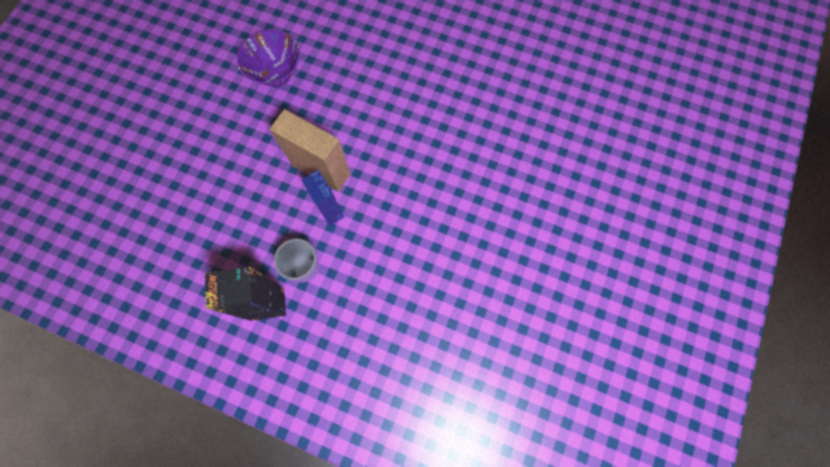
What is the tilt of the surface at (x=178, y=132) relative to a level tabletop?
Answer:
0 deg
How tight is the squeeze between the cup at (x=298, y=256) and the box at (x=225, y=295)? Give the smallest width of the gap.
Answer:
1cm
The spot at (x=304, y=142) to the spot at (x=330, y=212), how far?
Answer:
9cm
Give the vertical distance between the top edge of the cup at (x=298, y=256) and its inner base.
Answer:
6cm
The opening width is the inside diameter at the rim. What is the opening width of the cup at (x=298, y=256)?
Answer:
4cm
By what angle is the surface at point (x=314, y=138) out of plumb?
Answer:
90 deg
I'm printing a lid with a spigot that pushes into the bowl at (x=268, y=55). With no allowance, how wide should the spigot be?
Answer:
8cm
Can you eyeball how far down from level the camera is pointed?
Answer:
74 deg
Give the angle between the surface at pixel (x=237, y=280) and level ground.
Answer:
0 deg
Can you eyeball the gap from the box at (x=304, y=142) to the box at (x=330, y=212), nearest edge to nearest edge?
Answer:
1cm
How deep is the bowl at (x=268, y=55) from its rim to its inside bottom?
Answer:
4cm
